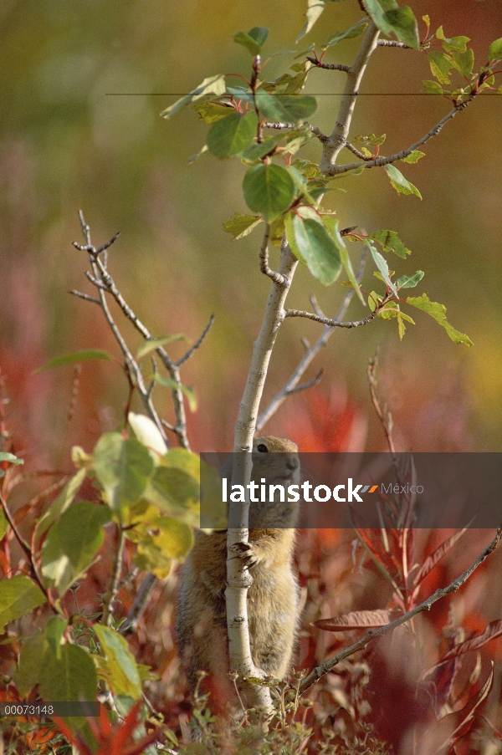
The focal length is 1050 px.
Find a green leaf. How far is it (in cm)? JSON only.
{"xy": [73, 543], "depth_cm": 75.4}
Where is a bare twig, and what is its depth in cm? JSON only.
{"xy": [110, 287], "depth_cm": 92.1}
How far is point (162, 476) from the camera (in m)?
0.74
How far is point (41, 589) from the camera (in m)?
0.80
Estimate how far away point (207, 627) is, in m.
1.20
